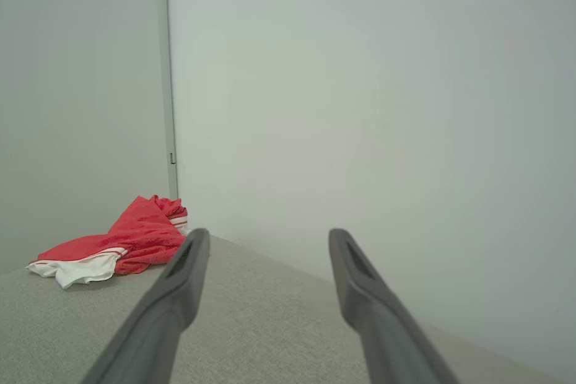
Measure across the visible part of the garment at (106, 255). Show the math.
Physical span ≈ 25.8 cm
Opposite edges: (60, 283), (185, 210)
Span in the image = √((185 − 60)² + (283 − 210)²) = 145 px
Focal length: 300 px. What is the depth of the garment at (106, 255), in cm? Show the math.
Distance = focal length × physical span / span in the image = 300 × 25.8 / 145 = 53.4 cm
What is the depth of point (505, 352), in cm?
49.7
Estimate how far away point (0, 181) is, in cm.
66.1
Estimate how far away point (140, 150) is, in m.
0.900
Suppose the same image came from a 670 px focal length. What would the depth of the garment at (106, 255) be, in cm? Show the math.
Distance = focal length × physical span / span in the image = 670 × 25.8 / 145 = 119.2 cm
